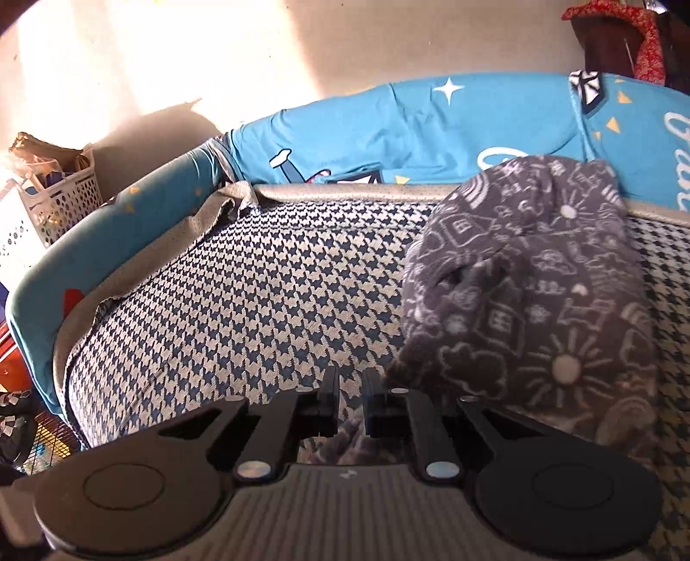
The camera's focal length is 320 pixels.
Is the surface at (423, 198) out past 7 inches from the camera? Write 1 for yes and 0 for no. 1
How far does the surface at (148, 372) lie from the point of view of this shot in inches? 11.8
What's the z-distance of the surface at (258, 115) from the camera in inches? 29.8
